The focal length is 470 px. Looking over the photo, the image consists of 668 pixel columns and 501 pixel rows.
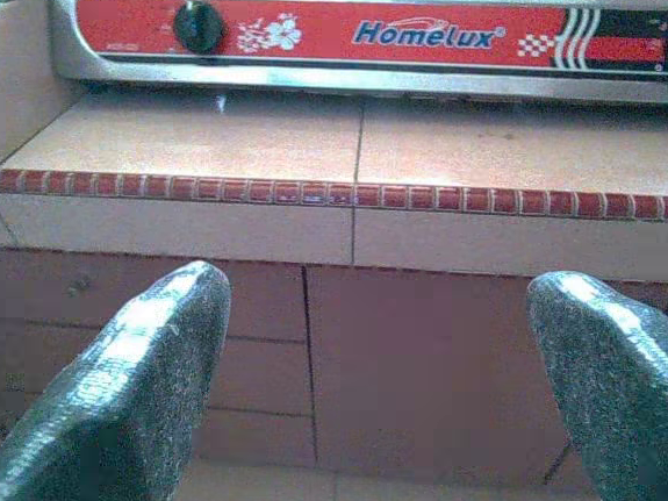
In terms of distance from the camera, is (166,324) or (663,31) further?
(663,31)

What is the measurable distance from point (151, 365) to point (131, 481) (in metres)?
0.015

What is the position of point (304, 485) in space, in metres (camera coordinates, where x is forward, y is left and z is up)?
(0.809, 0.051, -0.410)

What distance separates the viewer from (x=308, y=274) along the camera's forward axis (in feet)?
1.512

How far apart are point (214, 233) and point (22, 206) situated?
5.83 inches

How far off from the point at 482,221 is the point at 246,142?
194mm

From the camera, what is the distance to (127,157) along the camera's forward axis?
364 millimetres

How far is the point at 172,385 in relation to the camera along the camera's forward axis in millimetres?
70

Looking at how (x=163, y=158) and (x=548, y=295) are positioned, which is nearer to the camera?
(x=548, y=295)

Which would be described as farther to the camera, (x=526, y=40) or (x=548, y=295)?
(x=526, y=40)

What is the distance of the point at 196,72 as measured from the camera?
40.3 cm

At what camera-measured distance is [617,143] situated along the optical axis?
36.9 centimetres

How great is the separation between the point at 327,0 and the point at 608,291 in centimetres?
36.0

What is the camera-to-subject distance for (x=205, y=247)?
37.2 centimetres

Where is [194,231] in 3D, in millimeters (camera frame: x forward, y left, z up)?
(360, 107, 14)

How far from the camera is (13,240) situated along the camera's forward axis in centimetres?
38.8

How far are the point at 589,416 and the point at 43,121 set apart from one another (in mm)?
458

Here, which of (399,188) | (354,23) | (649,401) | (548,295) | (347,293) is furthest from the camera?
(347,293)

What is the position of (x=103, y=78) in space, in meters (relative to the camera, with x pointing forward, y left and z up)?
(0.413, 0.203, 0.152)

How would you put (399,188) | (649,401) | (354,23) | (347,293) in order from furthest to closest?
1. (347,293)
2. (354,23)
3. (399,188)
4. (649,401)

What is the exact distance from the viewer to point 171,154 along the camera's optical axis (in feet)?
1.202

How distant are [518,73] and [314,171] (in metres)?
0.188

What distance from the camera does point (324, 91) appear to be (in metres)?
0.401
